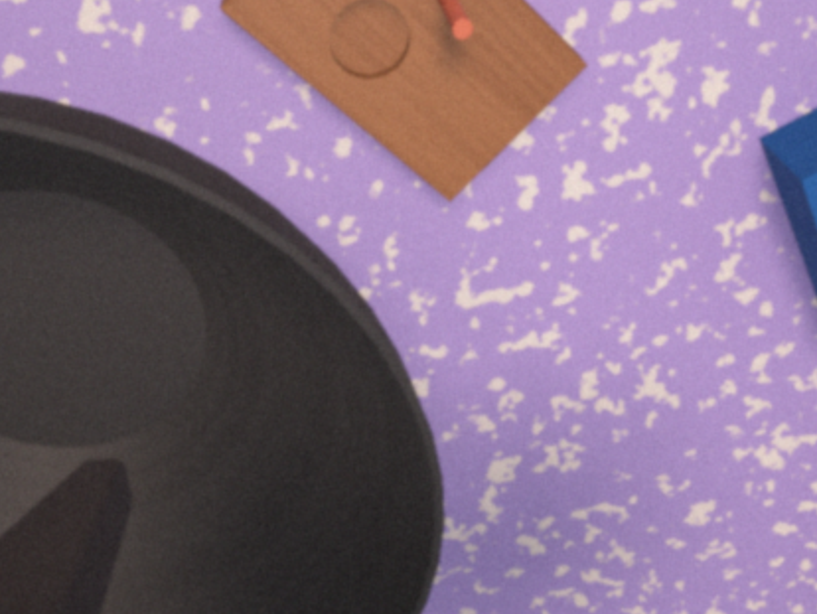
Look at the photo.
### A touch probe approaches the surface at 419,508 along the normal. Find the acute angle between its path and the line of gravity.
79°.

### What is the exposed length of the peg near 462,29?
3 cm.

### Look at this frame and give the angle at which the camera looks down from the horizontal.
57°.

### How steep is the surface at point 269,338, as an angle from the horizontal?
47°.

